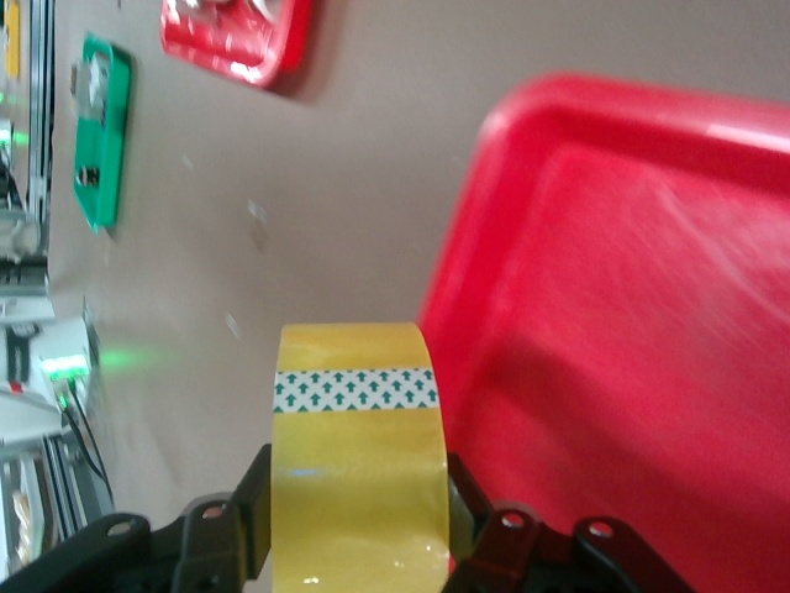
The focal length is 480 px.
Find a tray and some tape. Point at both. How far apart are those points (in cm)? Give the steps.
Tray: pixel (642, 371), depth ≈ 20.8 cm
Tape: pixel (357, 457), depth ≈ 13.2 cm
Difference across the image ≈ 11.9 cm
Depth difference = 20.8 - 13.2 = 7.6 cm
Total distance = √(difference across the image² + depth difference²) = √(11.9² + 7.6²) = 14.1 cm
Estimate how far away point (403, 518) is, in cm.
12.9
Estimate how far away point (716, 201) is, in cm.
18.6
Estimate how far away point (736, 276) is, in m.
0.18
